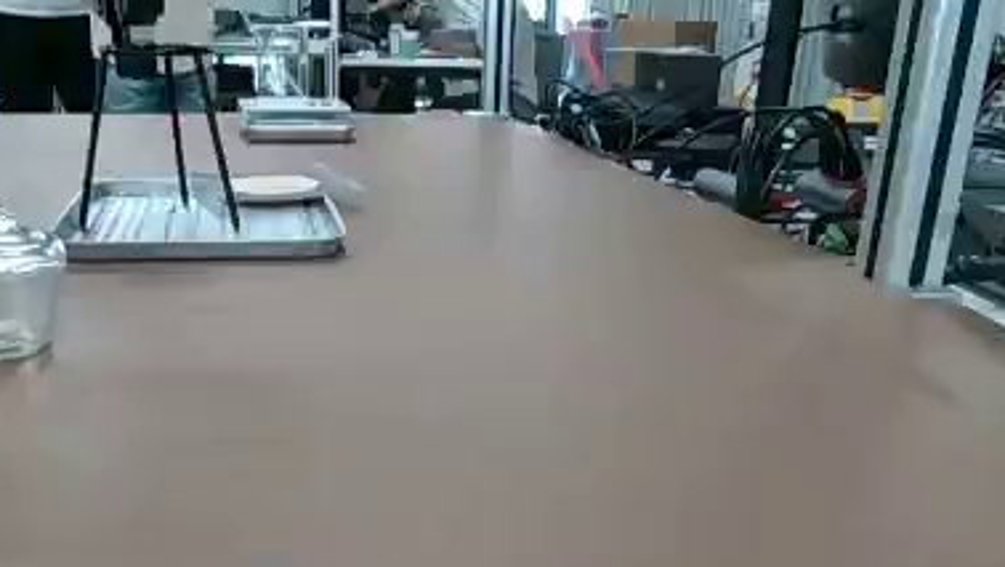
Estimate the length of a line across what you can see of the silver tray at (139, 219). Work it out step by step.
True span ~ 20.0 cm
Opposite edges: (59, 220), (338, 214)
Span in the image = sqrt((338 - 59)**2 + (220 - 214)**2) = 279 px
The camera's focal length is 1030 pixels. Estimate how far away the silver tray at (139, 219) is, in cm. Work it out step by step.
Distance from the camera = focal length * true span / span in the image = 1030 * 20.0 / 279 = 73.8 cm
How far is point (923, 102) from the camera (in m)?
0.583
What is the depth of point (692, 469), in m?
0.381
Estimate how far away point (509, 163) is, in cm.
115.2
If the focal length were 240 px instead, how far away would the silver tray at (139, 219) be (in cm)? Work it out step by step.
Distance from the camera = focal length * true span / span in the image = 240 * 20.0 / 279 = 17.2 cm
